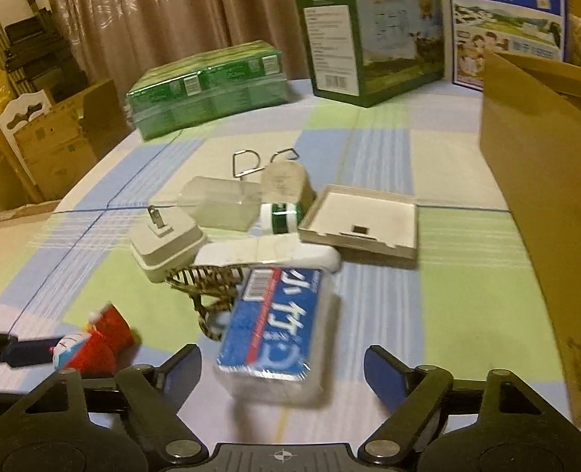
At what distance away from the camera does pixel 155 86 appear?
19.51 inches

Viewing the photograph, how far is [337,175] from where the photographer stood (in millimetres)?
357

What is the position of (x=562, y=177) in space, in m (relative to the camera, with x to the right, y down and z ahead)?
(0.173, -0.043, 0.163)

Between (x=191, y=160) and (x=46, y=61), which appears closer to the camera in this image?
(x=191, y=160)

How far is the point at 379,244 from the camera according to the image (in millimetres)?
236

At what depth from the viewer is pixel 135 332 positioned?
23.0 centimetres

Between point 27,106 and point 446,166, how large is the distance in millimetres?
1635

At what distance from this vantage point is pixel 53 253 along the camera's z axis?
342 mm

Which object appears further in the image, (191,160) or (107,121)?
(107,121)

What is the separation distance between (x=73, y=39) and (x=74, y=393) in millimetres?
2172

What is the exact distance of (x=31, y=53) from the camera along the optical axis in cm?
122.6

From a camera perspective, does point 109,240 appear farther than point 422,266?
Yes

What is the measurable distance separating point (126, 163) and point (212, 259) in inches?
13.35

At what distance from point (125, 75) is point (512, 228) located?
1.881 m

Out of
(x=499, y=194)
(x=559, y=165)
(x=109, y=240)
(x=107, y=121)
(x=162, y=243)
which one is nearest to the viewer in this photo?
(x=559, y=165)

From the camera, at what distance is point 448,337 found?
19.0 cm

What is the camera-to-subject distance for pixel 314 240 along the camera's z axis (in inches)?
9.98

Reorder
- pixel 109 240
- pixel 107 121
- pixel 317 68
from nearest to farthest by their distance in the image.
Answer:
1. pixel 109 240
2. pixel 317 68
3. pixel 107 121

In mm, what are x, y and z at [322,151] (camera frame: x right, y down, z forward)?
(38, -103, 404)

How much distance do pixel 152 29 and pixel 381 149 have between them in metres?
1.560

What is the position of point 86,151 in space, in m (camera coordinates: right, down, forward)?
(-0.720, -0.318, 1.029)

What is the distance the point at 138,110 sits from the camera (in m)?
0.509

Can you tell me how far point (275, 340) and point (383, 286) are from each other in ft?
0.316
